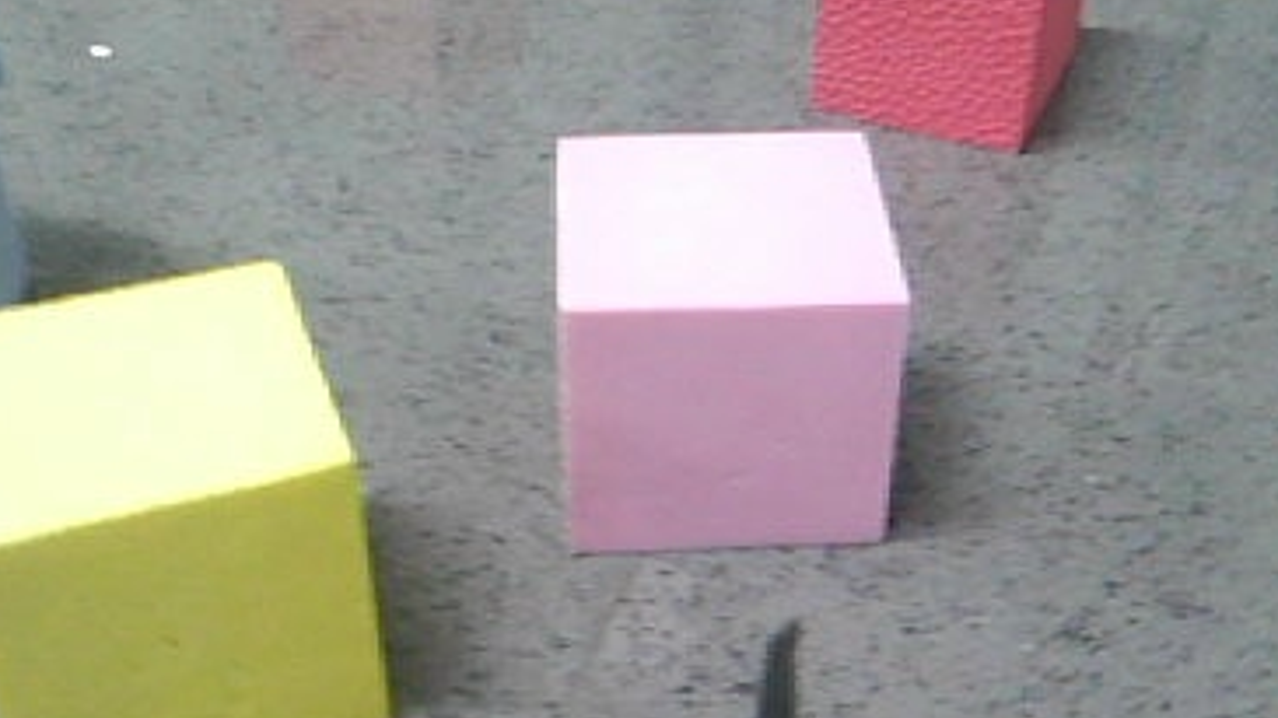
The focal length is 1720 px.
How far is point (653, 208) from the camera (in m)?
0.325
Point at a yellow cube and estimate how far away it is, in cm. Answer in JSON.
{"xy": [138, 453], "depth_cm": 26.6}
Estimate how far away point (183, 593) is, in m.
0.268
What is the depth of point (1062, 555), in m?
0.341
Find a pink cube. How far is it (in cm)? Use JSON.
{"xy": [730, 278], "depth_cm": 30.7}
